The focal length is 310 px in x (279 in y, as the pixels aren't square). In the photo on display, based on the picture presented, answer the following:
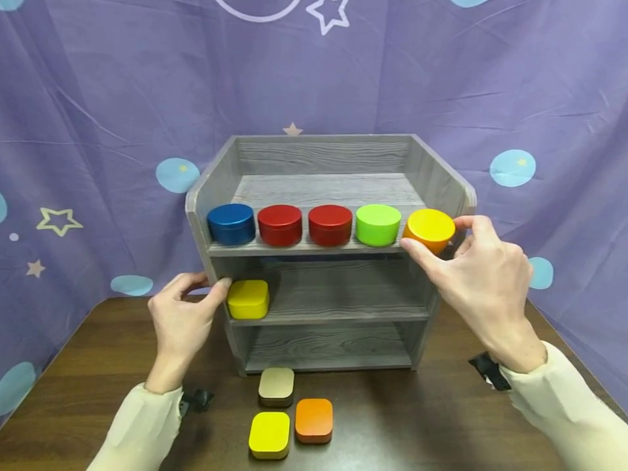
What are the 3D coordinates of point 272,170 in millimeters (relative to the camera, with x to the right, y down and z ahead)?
(-75, -132, 573)

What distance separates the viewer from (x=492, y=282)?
0.950 ft

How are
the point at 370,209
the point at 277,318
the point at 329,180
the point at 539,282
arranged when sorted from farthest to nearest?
the point at 539,282 > the point at 329,180 > the point at 277,318 > the point at 370,209

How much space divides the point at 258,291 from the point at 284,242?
129 millimetres

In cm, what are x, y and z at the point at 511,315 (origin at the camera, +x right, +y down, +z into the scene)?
(18.8, 8.5, 29.2)

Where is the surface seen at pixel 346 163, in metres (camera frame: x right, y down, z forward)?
(0.060, -0.147, 0.574)

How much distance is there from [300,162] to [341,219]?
241 mm

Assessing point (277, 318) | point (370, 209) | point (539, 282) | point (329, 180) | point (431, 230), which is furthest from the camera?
point (539, 282)

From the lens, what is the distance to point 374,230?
368 mm

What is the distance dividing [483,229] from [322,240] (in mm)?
176

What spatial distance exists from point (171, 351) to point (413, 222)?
1.070 ft

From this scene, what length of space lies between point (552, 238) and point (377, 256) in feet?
1.183

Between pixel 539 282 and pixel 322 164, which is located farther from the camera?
pixel 539 282

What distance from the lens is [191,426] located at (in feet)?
1.622

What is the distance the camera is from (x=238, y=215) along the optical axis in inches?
14.93

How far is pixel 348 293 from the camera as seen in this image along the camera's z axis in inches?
20.00

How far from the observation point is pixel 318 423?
18.05 inches

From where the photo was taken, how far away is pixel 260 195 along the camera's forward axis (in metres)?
0.500

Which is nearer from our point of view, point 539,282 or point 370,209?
point 370,209

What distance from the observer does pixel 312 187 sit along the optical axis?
1.744 feet

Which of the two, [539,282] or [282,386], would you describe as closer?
[282,386]

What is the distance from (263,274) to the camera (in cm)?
55.9

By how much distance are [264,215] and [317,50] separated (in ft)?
1.056
